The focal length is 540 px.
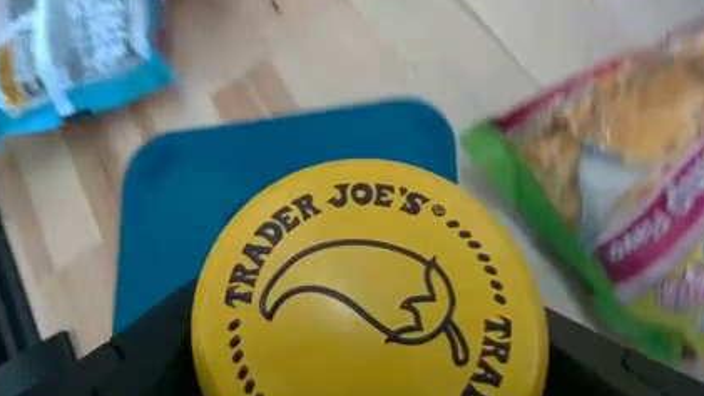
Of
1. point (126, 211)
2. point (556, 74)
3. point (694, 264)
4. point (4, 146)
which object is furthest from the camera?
point (4, 146)

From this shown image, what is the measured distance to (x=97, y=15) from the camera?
26.8 cm

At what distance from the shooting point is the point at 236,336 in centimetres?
7.2

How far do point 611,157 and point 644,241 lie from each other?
3.1 cm

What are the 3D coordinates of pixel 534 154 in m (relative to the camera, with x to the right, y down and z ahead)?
(0.070, -0.017, 0.219)

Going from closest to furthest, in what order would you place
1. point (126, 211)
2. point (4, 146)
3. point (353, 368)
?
point (353, 368), point (126, 211), point (4, 146)

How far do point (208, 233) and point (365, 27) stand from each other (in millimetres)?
131

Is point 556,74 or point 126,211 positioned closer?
point 556,74

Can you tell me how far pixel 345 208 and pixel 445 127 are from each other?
0.180 meters

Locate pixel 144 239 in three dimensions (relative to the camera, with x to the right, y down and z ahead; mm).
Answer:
(-105, 21, 267)

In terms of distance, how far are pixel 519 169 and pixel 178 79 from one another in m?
0.186

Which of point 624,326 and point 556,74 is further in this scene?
point 556,74

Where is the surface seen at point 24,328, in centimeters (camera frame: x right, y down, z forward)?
(-17.6, 7.0, 27.5)

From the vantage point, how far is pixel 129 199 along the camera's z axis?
0.275 metres

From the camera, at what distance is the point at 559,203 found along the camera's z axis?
213 mm

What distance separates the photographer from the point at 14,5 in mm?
289

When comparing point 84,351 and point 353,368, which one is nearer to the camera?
point 353,368

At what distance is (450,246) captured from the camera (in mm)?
78

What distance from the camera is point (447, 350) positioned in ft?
0.236

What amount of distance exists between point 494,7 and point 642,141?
0.341ft

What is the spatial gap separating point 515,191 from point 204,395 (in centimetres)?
18.4

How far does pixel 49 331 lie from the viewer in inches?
10.66

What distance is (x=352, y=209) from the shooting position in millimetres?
80
